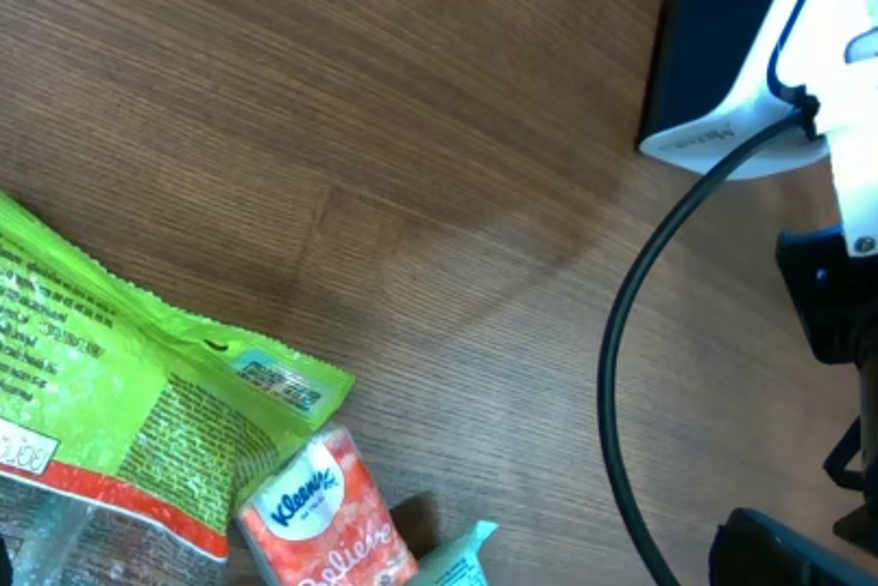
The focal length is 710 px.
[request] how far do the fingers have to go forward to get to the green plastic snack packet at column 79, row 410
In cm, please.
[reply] about 10 cm
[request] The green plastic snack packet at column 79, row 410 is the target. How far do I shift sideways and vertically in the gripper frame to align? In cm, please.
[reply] left 8 cm, down 5 cm
